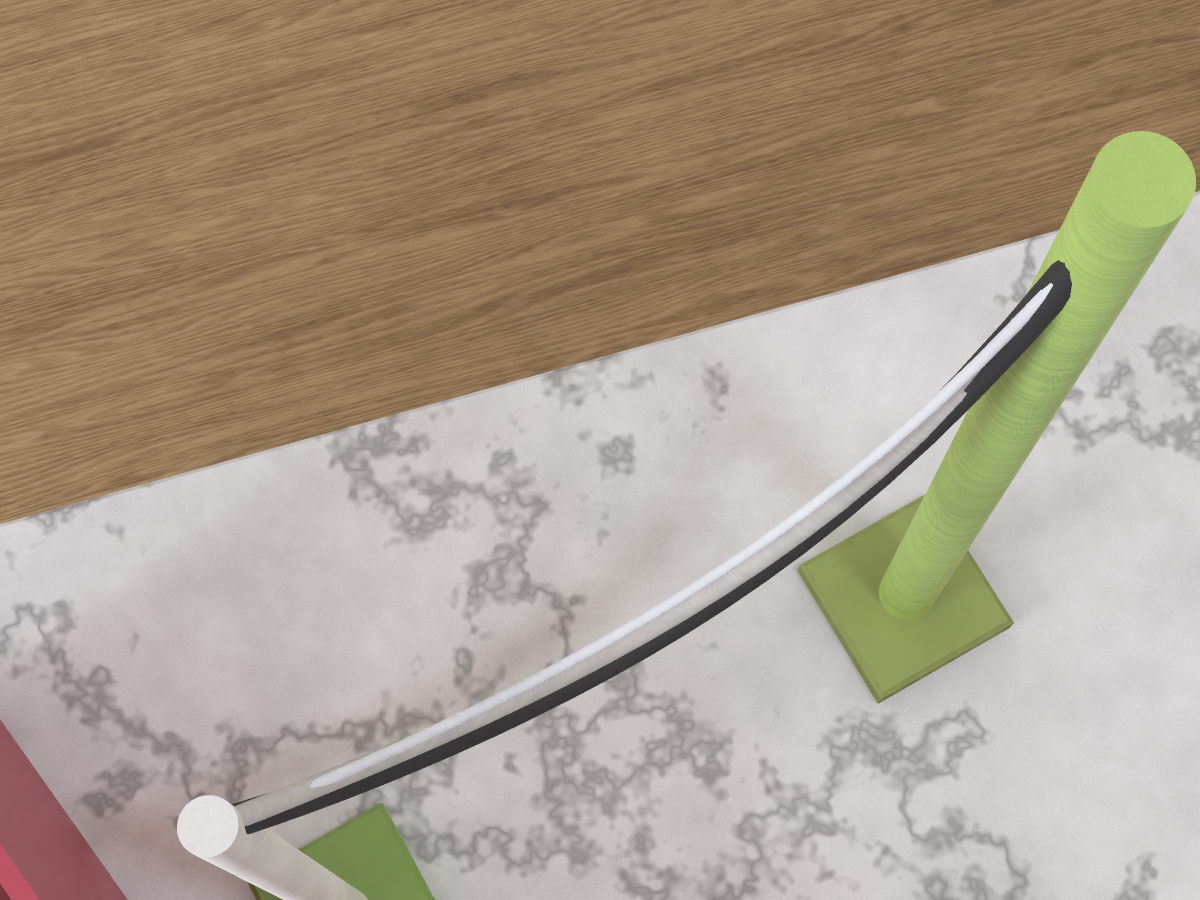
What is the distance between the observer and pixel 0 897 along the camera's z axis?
2.845ft

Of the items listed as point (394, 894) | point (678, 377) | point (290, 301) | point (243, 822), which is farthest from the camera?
point (290, 301)

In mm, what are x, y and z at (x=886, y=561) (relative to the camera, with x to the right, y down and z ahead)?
(114, 44, 886)

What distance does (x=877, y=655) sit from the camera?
87.6 centimetres

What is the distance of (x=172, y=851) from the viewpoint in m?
0.874

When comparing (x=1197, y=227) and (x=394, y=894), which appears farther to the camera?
(x=1197, y=227)

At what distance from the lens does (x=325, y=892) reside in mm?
731

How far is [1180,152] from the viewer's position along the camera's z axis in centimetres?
47.7

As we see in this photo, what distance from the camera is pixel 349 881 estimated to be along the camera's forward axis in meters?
0.855

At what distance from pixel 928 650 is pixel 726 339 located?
6.10 inches

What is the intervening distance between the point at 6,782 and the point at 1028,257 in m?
0.460

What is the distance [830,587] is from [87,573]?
0.299 metres

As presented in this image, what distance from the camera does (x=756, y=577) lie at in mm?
650

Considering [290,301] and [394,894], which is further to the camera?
[290,301]

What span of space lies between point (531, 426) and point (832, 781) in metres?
0.189

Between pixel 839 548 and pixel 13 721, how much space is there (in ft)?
1.101

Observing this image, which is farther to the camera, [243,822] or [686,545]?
[686,545]

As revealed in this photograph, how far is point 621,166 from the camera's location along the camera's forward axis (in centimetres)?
181.4

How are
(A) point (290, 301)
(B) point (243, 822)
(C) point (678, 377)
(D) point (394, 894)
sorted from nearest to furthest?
(B) point (243, 822), (D) point (394, 894), (C) point (678, 377), (A) point (290, 301)

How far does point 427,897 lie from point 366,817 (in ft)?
0.127

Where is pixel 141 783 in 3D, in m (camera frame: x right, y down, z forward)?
(-0.181, 0.132, 0.881)

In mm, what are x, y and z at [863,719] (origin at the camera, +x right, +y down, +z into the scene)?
(104, 107, 884)

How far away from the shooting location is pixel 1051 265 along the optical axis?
0.520 m
